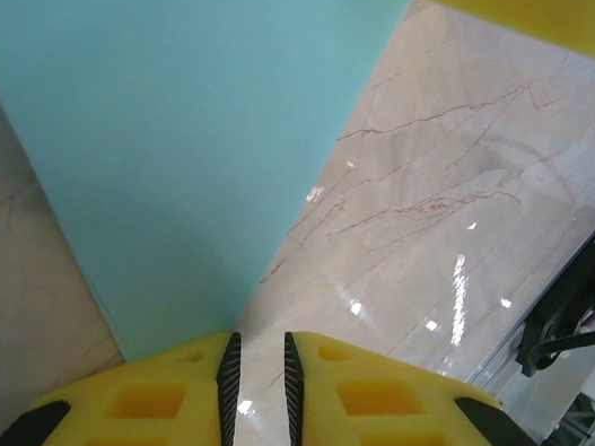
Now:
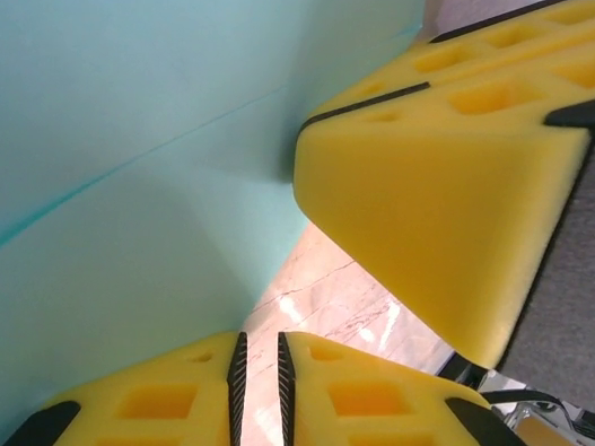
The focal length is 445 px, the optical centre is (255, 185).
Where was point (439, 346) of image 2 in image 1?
[527, 276]
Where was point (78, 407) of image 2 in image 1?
on the gripper
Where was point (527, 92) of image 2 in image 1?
out of view
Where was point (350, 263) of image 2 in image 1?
[432, 117]
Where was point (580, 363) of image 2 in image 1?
out of view
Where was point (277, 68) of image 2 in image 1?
out of view
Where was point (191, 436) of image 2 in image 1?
on the gripper
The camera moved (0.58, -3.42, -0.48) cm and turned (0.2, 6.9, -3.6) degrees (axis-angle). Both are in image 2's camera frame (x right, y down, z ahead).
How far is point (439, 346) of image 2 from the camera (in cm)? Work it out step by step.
Match in image 1: (527, 276)
Lens distortion: small
With the camera's turn undone = (527, 276) rotated by (-0.2, -6.9, 3.6) degrees = (453, 286)
Disparity in y = 286 - 346 = -60 px
Pixels from centre = 286 - 185 = 101 px
Depth = (focal length * move down - pixels from centre * move ahead) / disparity = (445 * (-3.42) - 101 * (-0.48)) / (-60) = (-1521.9 - (-48.48)) / (-60) = -1473.42 / (-60) = 24.6 cm
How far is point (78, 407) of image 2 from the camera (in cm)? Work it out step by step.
Match in image 1: it moves with the camera, so can't triangulate
Estimated depth ≈ 6.1 cm
